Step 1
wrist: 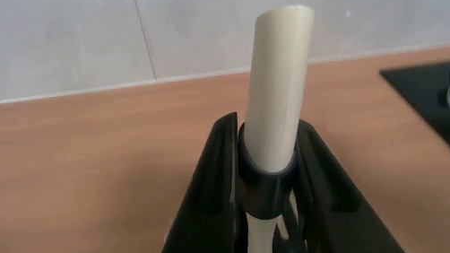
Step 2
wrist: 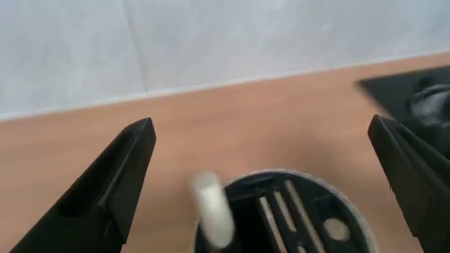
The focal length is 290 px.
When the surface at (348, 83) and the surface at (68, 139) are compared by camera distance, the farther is the surface at (348, 83).
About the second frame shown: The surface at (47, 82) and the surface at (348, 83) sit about 70.9 centimeters from each other.
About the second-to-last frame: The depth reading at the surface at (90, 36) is 60.2 centimeters.
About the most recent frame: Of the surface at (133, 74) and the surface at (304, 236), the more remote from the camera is the surface at (133, 74).
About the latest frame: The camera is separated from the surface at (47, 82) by 65.0 centimeters.
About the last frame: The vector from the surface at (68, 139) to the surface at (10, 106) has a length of 20.1 centimeters.
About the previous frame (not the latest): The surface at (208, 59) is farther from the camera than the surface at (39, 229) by 27.8 centimeters.
